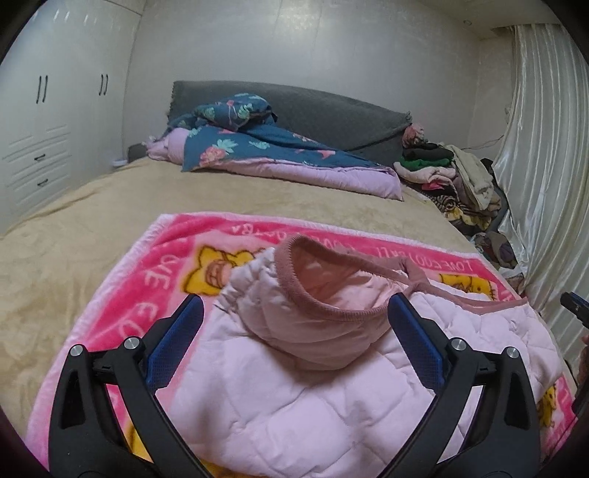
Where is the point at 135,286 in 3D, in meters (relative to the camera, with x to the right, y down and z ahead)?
(-0.278, 0.093, 0.318)

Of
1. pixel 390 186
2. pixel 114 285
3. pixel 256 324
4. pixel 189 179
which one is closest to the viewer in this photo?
pixel 256 324

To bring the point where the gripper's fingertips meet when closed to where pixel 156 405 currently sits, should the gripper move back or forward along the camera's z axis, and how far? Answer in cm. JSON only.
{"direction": "back", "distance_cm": 9.1}

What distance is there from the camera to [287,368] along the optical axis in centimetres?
16.4

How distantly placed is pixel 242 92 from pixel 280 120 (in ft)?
1.389

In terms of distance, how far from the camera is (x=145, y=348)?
0.061 metres

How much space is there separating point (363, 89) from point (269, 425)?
230.2cm

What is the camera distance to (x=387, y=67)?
1.621m

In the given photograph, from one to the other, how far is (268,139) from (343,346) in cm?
129.3

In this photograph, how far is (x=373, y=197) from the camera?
1.131 metres

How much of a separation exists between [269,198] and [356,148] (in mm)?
1250

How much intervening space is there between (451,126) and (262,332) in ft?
8.907

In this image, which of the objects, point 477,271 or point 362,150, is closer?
point 477,271

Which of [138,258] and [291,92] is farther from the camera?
[291,92]

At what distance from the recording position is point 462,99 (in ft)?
5.508

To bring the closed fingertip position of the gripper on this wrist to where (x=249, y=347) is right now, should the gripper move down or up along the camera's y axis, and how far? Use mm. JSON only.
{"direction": "down", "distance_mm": 58}

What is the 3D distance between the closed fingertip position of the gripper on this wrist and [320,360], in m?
0.077

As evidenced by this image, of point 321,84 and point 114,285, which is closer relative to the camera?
point 114,285

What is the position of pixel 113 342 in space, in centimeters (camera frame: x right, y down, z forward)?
(-25.4, 15.4, 21.5)

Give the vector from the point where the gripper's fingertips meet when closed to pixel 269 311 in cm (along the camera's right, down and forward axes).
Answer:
(-1.7, 2.0, 2.0)

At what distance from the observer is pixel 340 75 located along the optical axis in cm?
169.4

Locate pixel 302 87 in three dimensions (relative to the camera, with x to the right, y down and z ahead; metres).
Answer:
(0.072, -1.298, 1.715)

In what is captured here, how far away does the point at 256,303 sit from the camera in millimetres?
164

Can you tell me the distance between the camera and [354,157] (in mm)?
1261

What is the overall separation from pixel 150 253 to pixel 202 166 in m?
0.783

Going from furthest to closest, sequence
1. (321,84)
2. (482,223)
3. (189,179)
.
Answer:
(321,84) → (482,223) → (189,179)

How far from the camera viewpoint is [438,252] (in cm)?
64.9
